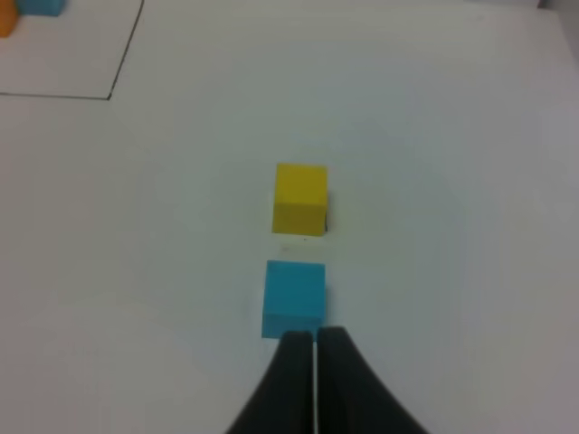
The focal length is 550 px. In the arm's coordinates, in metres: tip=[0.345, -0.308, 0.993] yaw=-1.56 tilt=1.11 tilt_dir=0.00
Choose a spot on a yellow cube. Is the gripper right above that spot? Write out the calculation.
Yellow cube: at (298, 200)
Where the gripper would land: below the picture
Error right in the picture ~ 0.016 m
Error up in the picture ~ 0.218 m
Picture right, in the arm's axes = (cos(yaw), sin(yaw)) = (cos(-1.56), sin(-1.56)) = (0.011, -1.000)
Picture up, in the arm's axes = (-sin(yaw), cos(yaw)) = (1.000, 0.011)
Move = error right * picture right + error up * picture up = 0.016 * (0.011, -1.000) + 0.218 * (1.000, 0.011) = (0.218, -0.014) m
New position = tip + move = (0.345, -0.308) + (0.218, -0.014) = (0.563, -0.322) m
Distance to move = sqrt(0.218**2 + (-0.014)**2) = 0.218 m
Lined up (within 0.02 m)? 0.218 >= 0.02, so no
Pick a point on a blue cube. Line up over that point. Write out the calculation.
Blue cube: at (294, 299)
Where the gripper would land: below the picture
Error right in the picture ~ 0.011 m
Error up in the picture ~ 0.137 m
Picture right, in the arm's axes = (cos(yaw), sin(yaw)) = (cos(-1.56), sin(-1.56)) = (0.011, -1.000)
Picture up, in the arm's axes = (-sin(yaw), cos(yaw)) = (1.000, 0.011)
Move = error right * picture right + error up * picture up = 0.011 * (0.011, -1.000) + 0.137 * (1.000, 0.011) = (0.137, -0.009) m
New position = tip + move = (0.345, -0.308) + (0.137, -0.009) = (0.482, -0.317) m
Distance to move = sqrt(0.137**2 + (-0.009)**2) = 0.137 m
Lined up before the move (within 0.02 m)? 0.137 >= 0.02, so no
